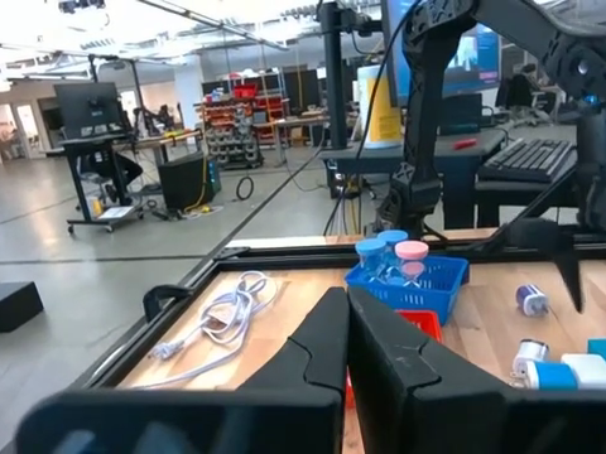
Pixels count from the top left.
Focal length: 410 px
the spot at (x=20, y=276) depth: 3.3 m
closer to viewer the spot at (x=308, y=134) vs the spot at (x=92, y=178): the spot at (x=92, y=178)
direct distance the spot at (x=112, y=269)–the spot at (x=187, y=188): 1.5 m
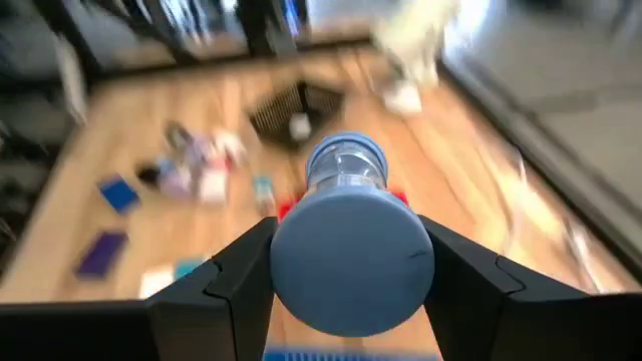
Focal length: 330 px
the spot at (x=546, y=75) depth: 2.2 m
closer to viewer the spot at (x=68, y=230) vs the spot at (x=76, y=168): the spot at (x=68, y=230)
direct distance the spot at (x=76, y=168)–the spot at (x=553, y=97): 2.4 m
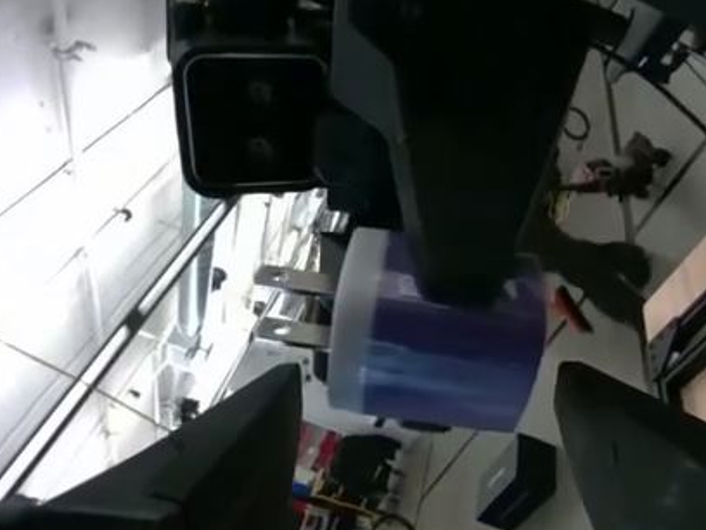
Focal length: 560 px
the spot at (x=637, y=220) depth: 2.8 m
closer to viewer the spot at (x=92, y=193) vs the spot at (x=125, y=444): the spot at (x=92, y=193)
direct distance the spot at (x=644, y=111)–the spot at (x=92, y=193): 3.4 m
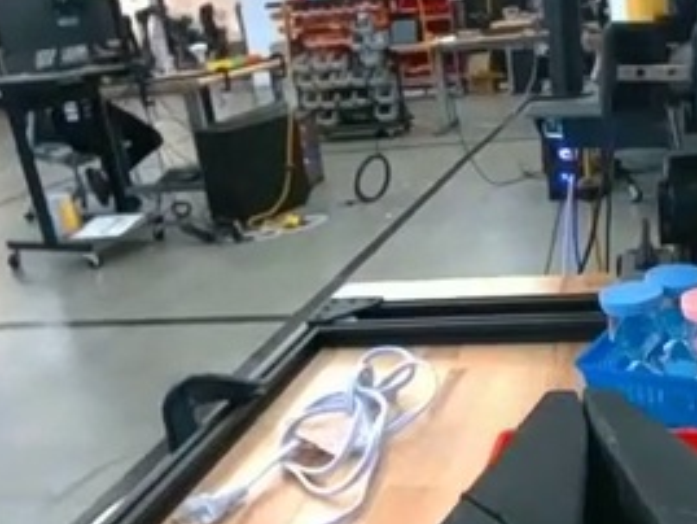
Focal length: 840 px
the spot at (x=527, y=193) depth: 4.4 m
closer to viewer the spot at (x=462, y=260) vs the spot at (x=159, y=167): the spot at (x=462, y=260)
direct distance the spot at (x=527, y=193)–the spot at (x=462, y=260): 1.0 m
